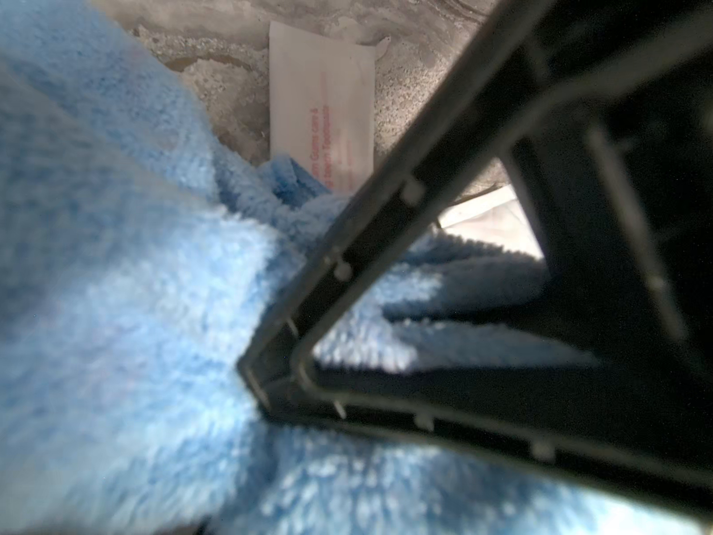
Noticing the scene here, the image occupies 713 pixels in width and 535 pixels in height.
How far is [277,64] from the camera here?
0.123 m

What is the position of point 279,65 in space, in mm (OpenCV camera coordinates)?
(-33, -81, 123)

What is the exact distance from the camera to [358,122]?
0.439 ft

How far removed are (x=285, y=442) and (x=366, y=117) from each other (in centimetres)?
12.5

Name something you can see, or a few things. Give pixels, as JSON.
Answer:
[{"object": "cloth", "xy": [92, 277]}]

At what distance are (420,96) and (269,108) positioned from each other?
78 mm

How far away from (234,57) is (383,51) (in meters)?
0.074

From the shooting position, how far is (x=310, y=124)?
0.124m

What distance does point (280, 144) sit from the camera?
0.382 feet

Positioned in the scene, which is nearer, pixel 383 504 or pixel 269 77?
pixel 383 504

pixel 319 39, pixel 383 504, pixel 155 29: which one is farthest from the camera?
pixel 319 39

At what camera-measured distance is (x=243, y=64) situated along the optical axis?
116 mm

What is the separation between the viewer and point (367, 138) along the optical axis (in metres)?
0.134

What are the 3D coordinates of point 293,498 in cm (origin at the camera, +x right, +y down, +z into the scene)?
(-1.2, 3.9, 5.4)

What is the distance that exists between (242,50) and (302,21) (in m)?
0.034

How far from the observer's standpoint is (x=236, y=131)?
11.0 centimetres

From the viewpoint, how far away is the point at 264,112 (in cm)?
11.6

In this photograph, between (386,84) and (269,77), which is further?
(386,84)
